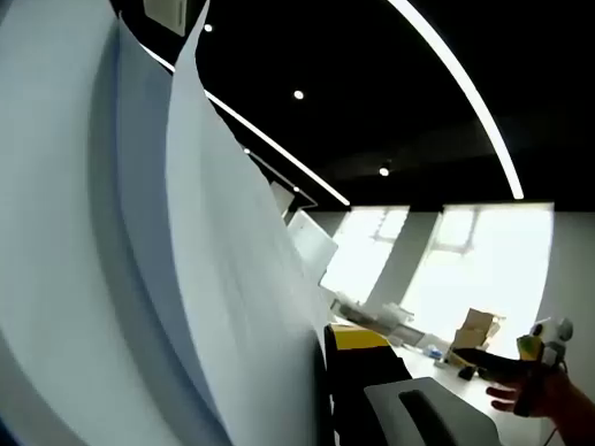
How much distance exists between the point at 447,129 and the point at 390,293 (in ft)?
7.288

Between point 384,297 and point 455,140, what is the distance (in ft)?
7.310

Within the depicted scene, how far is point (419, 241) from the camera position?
3.173 meters

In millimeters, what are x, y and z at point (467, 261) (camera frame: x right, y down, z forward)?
(2006, 487, 2351)

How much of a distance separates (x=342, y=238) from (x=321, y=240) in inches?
96.71

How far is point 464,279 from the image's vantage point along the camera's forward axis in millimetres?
2270

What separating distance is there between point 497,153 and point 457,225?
4.635 feet

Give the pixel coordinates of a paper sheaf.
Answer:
(152, 279)

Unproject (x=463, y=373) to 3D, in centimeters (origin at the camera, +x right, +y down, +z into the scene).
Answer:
(73.9, 70.6, 75.9)

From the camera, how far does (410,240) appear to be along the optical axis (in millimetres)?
3343

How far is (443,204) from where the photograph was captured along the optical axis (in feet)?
10.251

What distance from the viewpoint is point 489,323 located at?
3.756 feet

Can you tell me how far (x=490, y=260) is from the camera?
2.082 metres

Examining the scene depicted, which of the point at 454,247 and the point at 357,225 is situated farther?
the point at 357,225

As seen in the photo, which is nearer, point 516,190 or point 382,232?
point 516,190

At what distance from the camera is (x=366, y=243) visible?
13.673 ft

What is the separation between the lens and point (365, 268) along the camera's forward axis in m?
3.798

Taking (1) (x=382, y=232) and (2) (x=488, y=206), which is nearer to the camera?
(2) (x=488, y=206)
